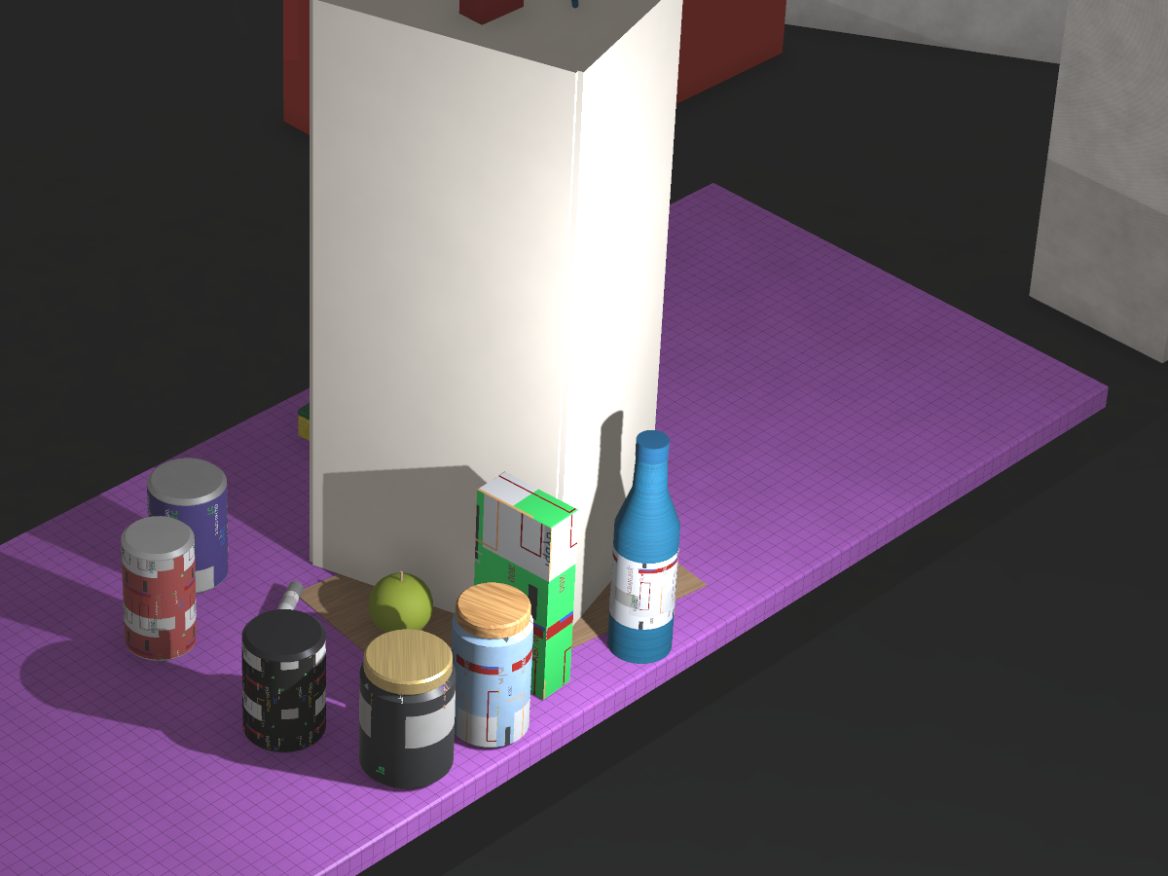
**Question:** What's the minimum gripper opening that fits around the jar located at (407, 709)?
**Answer:** 0.08 metres

**Question:** Check whether the width of the bottle located at (644, 559) is under 0.03 metres.
**Answer:** No

**Question:** Find the real distance, not the image one, between the box located at (532, 564) and the jar located at (407, 709).
**Answer:** 0.19 metres

**Question:** Sanity check: how long is the jar located at (407, 709) really?
**Answer:** 0.14 metres

**Question:** what is distance between the can located at (198, 509) and the bottle located at (644, 559)
**Answer:** 0.42 metres

